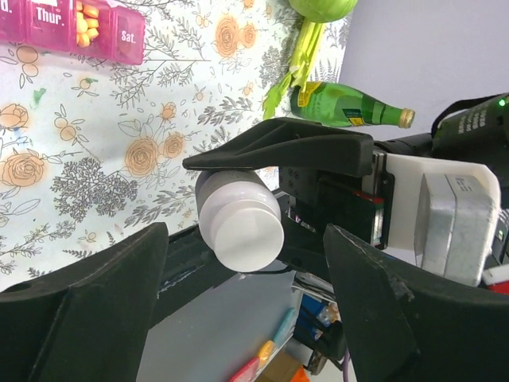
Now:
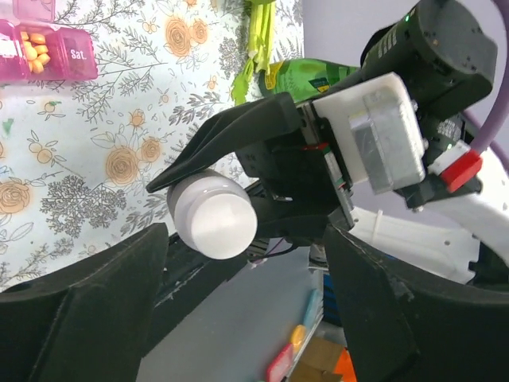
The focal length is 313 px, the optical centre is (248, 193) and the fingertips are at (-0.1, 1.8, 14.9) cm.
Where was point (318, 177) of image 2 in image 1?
[358, 226]
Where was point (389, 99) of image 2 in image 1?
[482, 197]
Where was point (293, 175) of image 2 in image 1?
[331, 212]
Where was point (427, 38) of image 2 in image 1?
out of view
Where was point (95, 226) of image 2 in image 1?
[100, 213]
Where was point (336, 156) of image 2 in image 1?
[385, 214]
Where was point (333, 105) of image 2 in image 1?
[408, 168]
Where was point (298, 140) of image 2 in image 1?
[353, 182]
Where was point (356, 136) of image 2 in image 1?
[431, 217]
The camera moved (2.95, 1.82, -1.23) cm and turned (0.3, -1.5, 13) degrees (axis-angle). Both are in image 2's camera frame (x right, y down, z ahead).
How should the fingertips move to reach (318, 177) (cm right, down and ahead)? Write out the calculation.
Match in image 1: (358, 226)
Lens distortion: small
Corrected for the turn = (358, 226) rotated by (-0.3, 1.5, -13) degrees = (372, 201)
Disparity in x = 372 - 318 = 54 px
Pixels from centre = 372 - 248 = 124 px
Depth = (focal length × move right - pixels from centre × move ahead) / disparity = (313 × 2.95 - 124 × (-1.23)) / 54 = (923.35 - (-152.52)) / 54 = 1075.87 / 54 = 19.9 cm
Right of the camera = (x - centre x) × depth / focal length = (318 - 248) × 19.9 / 313 = 4.5 cm
Down from the camera = (y - centre y) × depth / focal length = (177 - 193) × 19.9 / 313 = -1.0 cm
From the fingertips = (right, down, depth) - fingertips = (4.5, -1.0, 19.9) - (-0.1, 1.8, 14.9) = (4.6, -2.8, 5.0) cm
Between the fingers? no
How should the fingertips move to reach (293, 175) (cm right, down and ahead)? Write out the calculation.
Match in image 1: (331, 212)
Lens distortion: small
Corrected for the turn = (331, 212) rotated by (-0.3, 1.5, -13) degrees = (342, 194)
Disparity in x = 342 - 293 = 49 px
Pixels from centre = 342 - 248 = 94 px
Depth = (focal length × move right - pixels from centre × move ahead) / disparity = (313 × 2.95 - 94 × (-1.23)) / 49 = (923.35 - (-115.62)) / 49 = 1038.97 / 49 = 21.2 cm
Right of the camera = (x - centre x) × depth / focal length = (293 - 248) × 21.2 / 313 = 3.0 cm
Down from the camera = (y - centre y) × depth / focal length = (175 - 193) × 21.2 / 313 = -1.2 cm
From the fingertips = (right, down, depth) - fingertips = (3.0, -1.2, 21.2) - (-0.1, 1.8, 14.9) = (3.1, -3.0, 6.3) cm
Between the fingers? no
